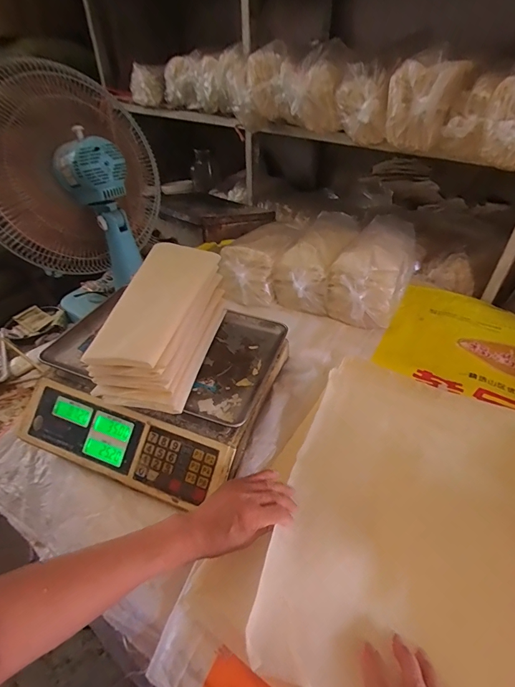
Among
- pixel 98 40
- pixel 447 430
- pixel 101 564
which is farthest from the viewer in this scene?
pixel 98 40

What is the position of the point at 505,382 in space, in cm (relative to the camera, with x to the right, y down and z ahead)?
(44.1, 6.9, 63.6)

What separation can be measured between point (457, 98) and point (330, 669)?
2.841ft

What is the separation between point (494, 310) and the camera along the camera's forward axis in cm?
79.4

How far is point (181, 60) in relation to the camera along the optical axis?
39.51 inches

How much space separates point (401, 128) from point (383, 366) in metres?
0.480

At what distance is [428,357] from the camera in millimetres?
681

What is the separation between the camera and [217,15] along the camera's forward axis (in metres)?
0.999

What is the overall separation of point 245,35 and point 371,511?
3.601ft

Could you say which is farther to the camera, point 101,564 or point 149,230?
point 149,230

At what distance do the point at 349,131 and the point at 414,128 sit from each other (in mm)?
141

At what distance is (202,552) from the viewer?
382 millimetres

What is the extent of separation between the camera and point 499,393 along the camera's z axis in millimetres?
617

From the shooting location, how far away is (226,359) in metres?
0.569

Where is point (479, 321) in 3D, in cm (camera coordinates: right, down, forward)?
(47.7, -4.6, 76.9)

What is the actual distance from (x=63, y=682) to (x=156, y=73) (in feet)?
5.166

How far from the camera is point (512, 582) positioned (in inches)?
15.69

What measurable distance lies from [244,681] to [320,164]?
1.380m

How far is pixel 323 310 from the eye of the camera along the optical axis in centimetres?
80.1

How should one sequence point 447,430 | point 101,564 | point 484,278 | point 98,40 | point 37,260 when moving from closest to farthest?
point 101,564 → point 447,430 → point 37,260 → point 484,278 → point 98,40

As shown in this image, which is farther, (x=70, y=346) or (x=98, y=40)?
(x=98, y=40)

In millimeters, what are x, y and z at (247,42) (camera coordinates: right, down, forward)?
(-24, -762, 905)

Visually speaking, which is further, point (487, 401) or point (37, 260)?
point (37, 260)
